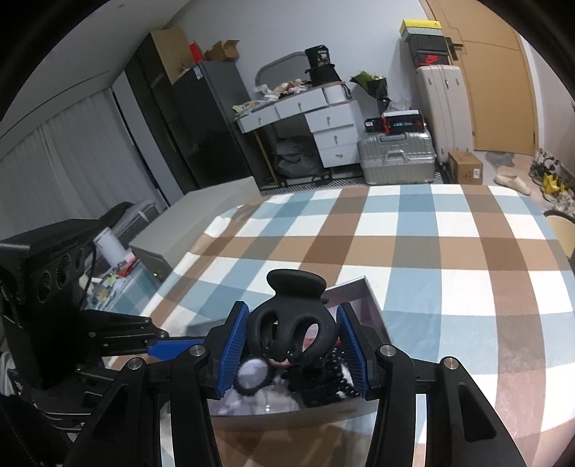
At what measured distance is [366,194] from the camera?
16.23 inches

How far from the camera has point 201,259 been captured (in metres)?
0.440

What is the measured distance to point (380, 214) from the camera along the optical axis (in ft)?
1.135

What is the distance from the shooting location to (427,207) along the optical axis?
0.316m

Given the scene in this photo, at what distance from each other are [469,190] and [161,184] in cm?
338.4

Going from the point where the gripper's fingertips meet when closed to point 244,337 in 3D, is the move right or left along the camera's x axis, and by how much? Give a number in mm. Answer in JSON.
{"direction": "left", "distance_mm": 27}

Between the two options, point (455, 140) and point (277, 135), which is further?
point (277, 135)

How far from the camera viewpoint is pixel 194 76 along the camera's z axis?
1.384m

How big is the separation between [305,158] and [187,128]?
1.307 metres

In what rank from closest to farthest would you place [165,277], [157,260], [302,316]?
[302,316], [157,260], [165,277]

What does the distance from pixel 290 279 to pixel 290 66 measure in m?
2.124

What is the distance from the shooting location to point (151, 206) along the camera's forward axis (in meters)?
1.525

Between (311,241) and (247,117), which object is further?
(247,117)

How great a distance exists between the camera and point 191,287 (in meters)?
0.373

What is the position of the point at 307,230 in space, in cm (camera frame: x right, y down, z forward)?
(2.3, -3.4, 38.6)

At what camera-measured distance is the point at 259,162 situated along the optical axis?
199.9 cm

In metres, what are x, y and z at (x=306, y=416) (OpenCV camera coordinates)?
(0.008, 0.110, 0.116)

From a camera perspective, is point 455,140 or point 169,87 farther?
point 169,87

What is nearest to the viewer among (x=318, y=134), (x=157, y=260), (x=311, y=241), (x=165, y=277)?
(x=311, y=241)

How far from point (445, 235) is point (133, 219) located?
6.159ft

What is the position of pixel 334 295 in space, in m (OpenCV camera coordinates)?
(0.034, 0.039, 0.185)

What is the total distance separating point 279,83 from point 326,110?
28.11 inches

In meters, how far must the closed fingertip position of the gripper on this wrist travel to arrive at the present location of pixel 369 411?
0.107

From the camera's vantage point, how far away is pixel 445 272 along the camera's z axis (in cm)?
21.4

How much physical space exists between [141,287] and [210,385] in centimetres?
94.6

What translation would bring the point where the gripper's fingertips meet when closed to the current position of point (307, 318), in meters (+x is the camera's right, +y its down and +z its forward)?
(0.005, -0.002, -0.023)

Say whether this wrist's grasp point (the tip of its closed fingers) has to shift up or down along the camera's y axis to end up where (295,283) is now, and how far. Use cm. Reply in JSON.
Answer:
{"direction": "up", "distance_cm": 2.0}
